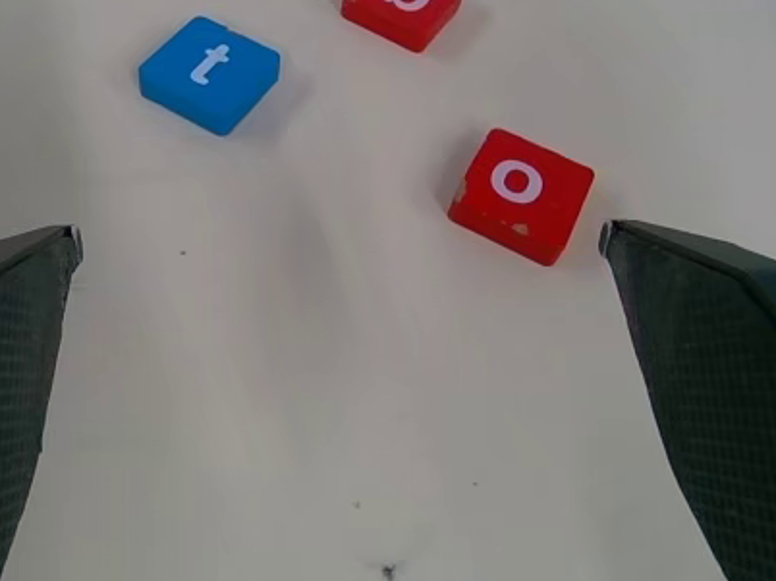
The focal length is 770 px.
true width of the blue block (cm): 3.5
the blue block depth (from camera) (cm): 22.6
